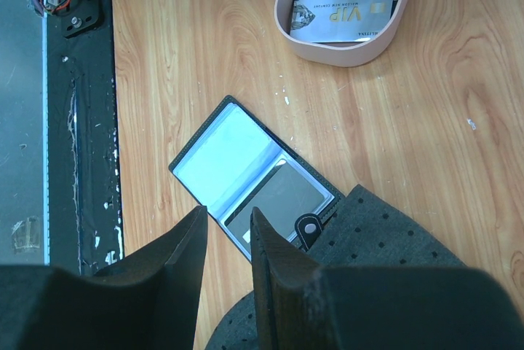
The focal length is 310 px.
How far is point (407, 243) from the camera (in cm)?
22.8
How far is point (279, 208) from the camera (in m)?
0.28
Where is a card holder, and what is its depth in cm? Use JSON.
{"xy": [236, 167], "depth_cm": 30.7}
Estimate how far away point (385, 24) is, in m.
0.26
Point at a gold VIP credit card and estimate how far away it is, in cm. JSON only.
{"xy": [328, 21], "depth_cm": 28.0}
